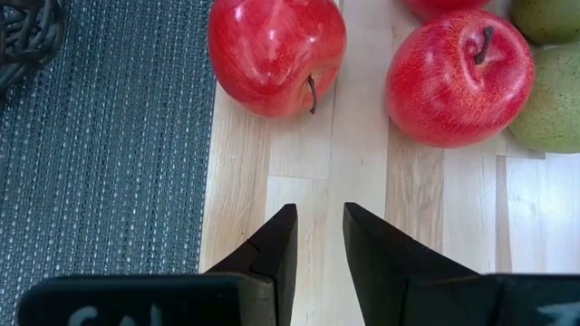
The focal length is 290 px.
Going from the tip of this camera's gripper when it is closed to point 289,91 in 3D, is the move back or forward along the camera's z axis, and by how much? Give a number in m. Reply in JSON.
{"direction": "forward", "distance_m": 0.051}

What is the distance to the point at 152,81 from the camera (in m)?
0.205

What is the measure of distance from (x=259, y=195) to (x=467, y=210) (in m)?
0.159

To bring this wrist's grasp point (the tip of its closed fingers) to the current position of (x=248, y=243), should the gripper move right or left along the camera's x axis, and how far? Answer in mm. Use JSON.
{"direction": "left", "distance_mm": 21}

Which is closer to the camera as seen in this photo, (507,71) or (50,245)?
(507,71)

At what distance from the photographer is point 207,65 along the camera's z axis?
211 mm

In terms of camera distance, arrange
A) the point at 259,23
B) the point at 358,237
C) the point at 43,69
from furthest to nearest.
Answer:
the point at 43,69 → the point at 259,23 → the point at 358,237

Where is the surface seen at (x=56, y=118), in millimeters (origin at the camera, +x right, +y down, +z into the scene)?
(-159, -32, 196)

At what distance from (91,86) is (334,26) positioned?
0.550ft

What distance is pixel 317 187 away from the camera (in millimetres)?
213

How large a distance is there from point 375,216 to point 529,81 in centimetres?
13.9

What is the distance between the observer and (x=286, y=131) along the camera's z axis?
0.214 metres

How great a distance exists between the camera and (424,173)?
22.3cm

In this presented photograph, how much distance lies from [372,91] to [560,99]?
0.117 metres

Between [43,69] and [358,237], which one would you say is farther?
[43,69]

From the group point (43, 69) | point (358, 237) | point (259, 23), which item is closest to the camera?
point (358, 237)

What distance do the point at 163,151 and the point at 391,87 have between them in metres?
0.158

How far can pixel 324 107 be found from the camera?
0.717 ft

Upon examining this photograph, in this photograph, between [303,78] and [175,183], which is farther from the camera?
[175,183]

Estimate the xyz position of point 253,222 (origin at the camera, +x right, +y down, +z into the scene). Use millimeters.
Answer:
(-27, 39, 205)

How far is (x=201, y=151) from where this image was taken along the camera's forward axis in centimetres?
20.5

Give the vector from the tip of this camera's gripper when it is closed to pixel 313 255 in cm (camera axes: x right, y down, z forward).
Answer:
(0.4, 4.5, 9.9)

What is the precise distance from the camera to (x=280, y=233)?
79 millimetres

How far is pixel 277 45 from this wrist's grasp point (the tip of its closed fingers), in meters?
0.093

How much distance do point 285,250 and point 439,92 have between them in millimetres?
137

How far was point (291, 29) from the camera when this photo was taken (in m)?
0.151

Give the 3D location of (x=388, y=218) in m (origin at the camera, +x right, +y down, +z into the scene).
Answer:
(0.071, 0.039, 0.217)
